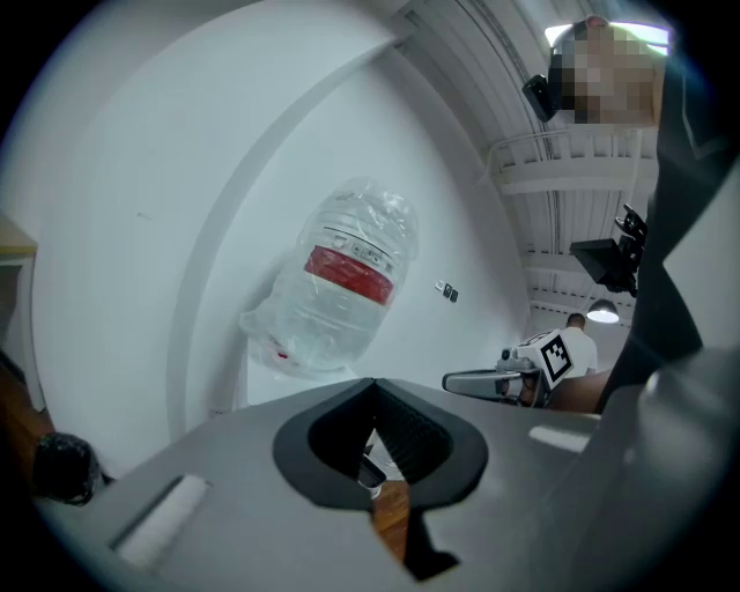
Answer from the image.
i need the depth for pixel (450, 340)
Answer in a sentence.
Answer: Pixel (450, 340) has a depth from the camera of 141.6 centimetres.
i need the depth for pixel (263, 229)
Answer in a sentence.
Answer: Pixel (263, 229) has a depth from the camera of 54.6 centimetres.
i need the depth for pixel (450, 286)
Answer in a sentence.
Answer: Pixel (450, 286) has a depth from the camera of 131.6 centimetres.
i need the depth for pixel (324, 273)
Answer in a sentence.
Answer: Pixel (324, 273) has a depth from the camera of 32.3 centimetres.
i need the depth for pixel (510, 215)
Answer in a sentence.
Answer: Pixel (510, 215) has a depth from the camera of 184.6 centimetres.
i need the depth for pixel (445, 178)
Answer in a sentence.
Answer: Pixel (445, 178) has a depth from the camera of 113.2 centimetres.
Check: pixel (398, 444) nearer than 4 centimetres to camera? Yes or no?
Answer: No.
